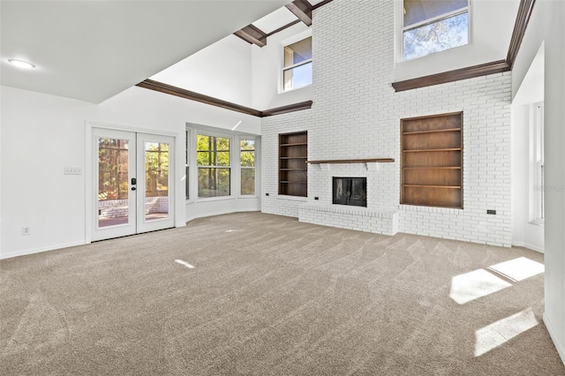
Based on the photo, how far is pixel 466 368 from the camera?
1.58 meters

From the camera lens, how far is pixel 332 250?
4.04m

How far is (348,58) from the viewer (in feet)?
19.4

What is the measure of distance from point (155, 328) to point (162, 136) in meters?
4.34

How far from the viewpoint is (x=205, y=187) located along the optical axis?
292 inches

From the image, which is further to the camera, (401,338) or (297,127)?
(297,127)

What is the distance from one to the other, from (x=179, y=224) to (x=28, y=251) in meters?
2.41

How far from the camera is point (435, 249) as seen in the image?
13.4 feet

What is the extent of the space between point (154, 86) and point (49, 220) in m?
2.93

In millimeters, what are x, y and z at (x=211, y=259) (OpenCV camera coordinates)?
(-961, 961, 3596)

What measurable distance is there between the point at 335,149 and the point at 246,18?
14.7ft

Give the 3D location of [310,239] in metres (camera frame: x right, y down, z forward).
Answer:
(0.49, 0.91, 4.69)

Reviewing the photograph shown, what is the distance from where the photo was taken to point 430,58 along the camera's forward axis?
4930 mm

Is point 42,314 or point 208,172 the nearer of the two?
point 42,314

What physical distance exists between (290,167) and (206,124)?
8.62 feet

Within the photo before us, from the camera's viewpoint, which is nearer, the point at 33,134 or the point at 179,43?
the point at 179,43

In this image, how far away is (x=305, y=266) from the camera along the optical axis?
329cm

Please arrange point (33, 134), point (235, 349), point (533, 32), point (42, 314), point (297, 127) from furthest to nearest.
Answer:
point (297, 127), point (33, 134), point (533, 32), point (42, 314), point (235, 349)

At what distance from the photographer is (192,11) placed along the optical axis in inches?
71.7

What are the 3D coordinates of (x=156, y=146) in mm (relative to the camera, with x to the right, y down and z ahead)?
(-2551, -850, 5395)

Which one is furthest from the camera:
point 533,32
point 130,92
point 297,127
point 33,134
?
point 297,127

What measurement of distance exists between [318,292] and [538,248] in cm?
377

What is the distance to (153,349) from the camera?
1.74 meters
